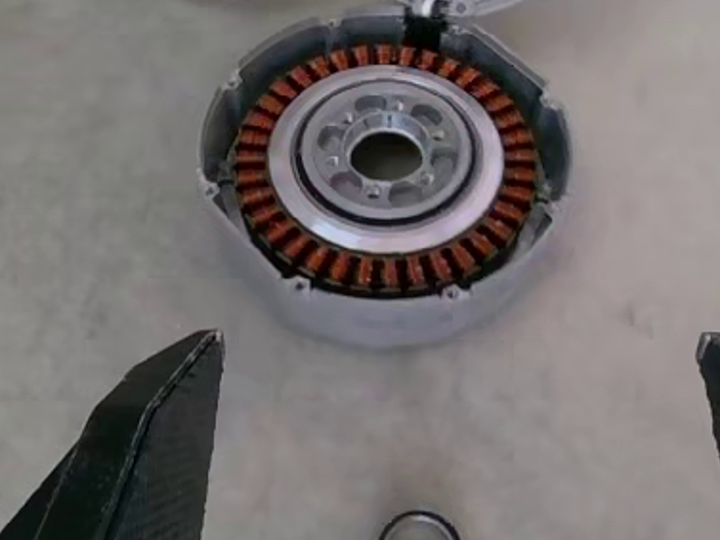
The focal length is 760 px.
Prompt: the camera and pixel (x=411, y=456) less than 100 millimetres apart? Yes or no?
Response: no

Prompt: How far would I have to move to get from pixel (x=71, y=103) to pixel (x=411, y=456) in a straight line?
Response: They're about 145 millimetres apart.

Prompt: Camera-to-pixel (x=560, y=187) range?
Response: Roughly 187 millimetres from the viewpoint.

